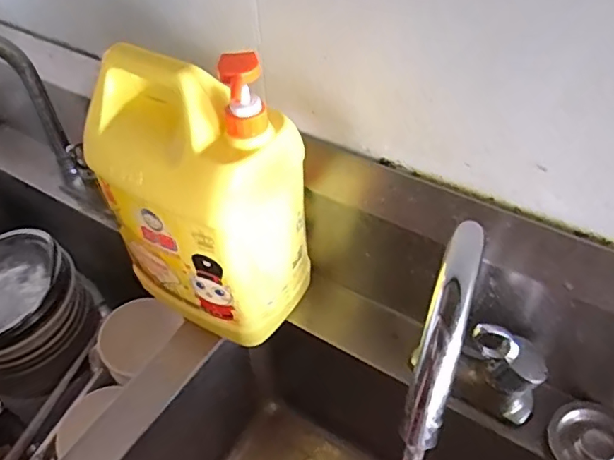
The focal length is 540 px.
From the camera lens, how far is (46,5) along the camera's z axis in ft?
3.488

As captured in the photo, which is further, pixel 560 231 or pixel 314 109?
pixel 314 109

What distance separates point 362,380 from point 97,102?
0.530 m

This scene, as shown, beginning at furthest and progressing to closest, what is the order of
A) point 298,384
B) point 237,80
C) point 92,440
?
point 298,384, point 92,440, point 237,80

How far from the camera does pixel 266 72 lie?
0.531 metres

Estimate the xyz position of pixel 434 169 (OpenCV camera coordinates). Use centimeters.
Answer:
(11.9, -5.7, 50.8)

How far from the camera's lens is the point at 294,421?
0.778m

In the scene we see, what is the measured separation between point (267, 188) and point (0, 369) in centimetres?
50.0

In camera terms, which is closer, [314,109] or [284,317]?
[314,109]

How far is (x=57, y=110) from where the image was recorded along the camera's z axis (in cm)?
72.9

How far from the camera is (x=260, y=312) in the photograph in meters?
0.544

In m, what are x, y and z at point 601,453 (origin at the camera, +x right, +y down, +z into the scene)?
(0.266, 0.202, 0.490)

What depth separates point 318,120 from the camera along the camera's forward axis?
538mm

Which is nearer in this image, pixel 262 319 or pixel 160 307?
pixel 262 319

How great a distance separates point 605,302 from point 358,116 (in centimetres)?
26.8

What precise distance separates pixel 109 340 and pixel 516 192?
1.760 feet

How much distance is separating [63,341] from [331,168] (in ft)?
1.542

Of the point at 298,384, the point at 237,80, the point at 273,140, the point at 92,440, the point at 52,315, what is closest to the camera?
the point at 237,80

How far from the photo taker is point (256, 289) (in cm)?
52.1

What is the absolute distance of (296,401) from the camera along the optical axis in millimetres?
791

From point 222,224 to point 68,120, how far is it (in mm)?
426

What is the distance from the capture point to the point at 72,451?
52.2 centimetres

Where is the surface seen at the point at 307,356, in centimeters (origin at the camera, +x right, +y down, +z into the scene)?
(0.1, 18.8, 80.2)
